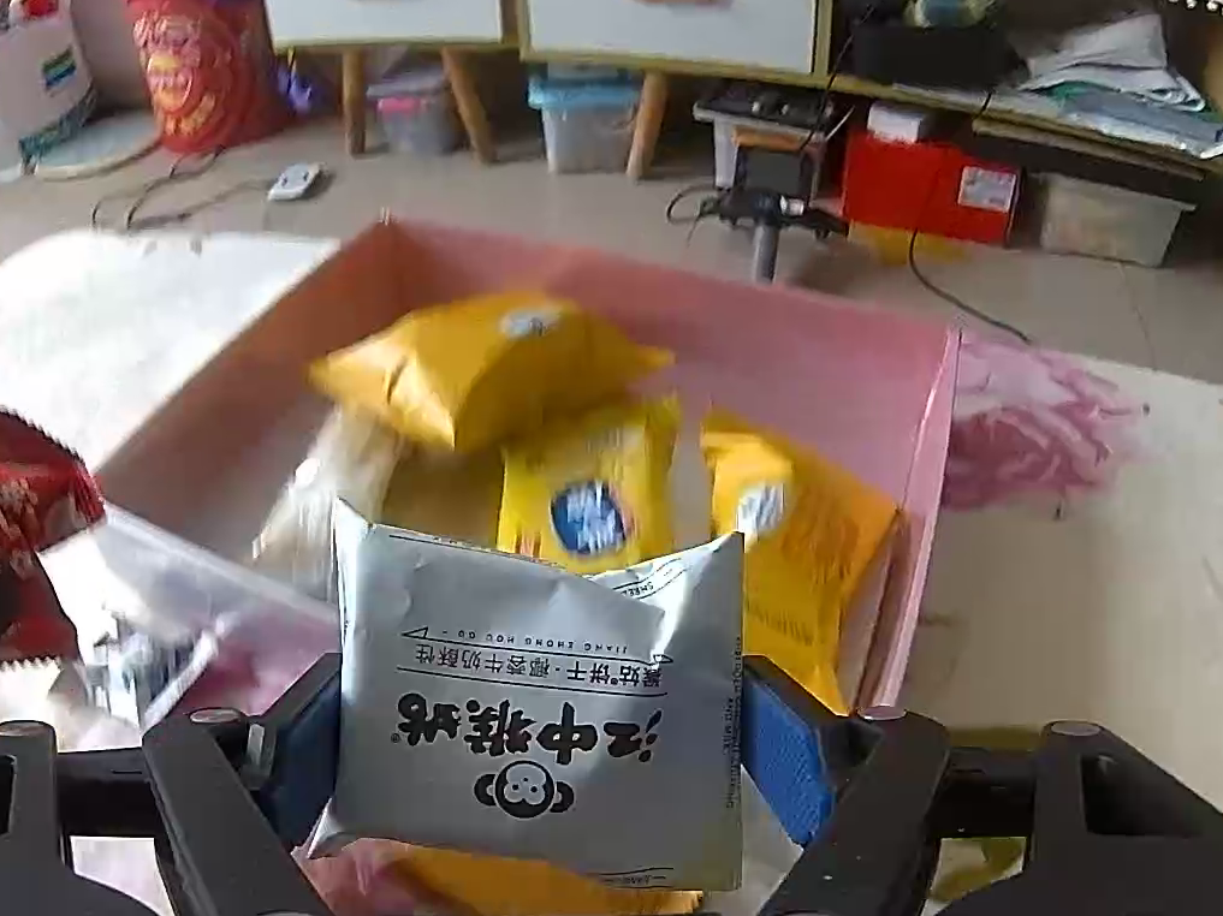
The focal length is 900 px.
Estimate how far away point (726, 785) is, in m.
0.12
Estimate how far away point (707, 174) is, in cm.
117.5
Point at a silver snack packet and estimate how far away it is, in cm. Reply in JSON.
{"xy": [538, 693], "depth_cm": 12.1}
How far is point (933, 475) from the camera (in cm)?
25.6
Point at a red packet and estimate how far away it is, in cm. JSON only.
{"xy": [9, 524], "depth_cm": 18.4}
